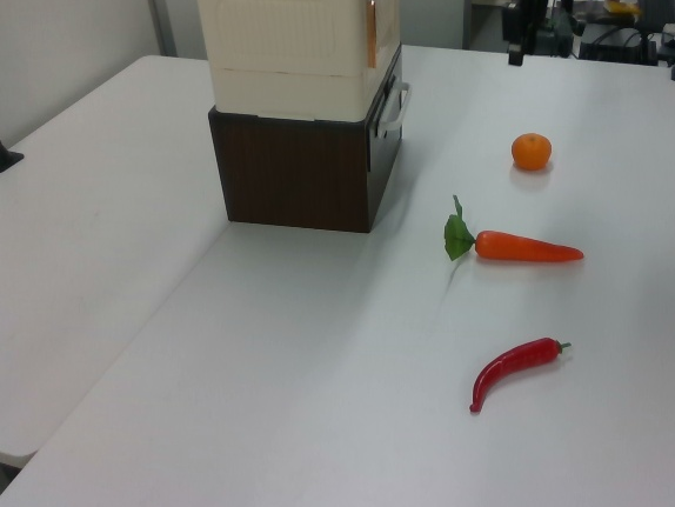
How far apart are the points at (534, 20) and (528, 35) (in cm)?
2.7
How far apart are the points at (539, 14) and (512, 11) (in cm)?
8.8
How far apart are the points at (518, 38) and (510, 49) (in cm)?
3.8
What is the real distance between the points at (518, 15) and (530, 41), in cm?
11.1
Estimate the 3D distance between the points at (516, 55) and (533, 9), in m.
0.069
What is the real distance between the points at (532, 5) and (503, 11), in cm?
5.2
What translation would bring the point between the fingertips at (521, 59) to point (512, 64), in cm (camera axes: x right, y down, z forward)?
-1.8, 1.2, -1.8
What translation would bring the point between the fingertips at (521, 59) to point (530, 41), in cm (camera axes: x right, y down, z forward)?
1.5, -2.8, 0.1
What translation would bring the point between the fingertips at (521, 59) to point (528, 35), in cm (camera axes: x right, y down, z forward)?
1.0, -3.6, -0.2
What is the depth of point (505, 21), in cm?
102.8
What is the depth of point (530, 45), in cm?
111.6
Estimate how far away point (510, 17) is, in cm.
101.7
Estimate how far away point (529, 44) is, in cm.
111.6
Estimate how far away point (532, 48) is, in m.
1.118
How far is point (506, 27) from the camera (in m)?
1.035
